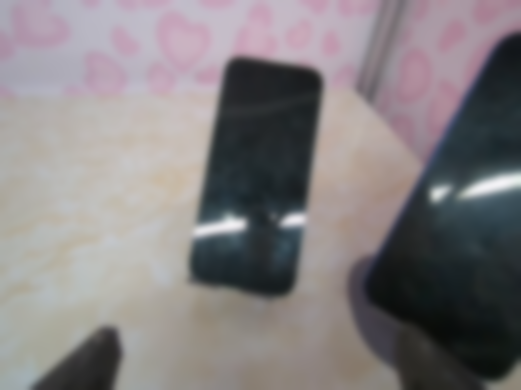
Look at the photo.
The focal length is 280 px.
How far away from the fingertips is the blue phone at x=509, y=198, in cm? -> Approx. 13.1 cm
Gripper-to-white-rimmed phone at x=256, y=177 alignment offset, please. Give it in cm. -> 0.3 cm right, 0.5 cm up
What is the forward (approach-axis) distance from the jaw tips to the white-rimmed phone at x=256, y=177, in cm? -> Approx. 10.7 cm
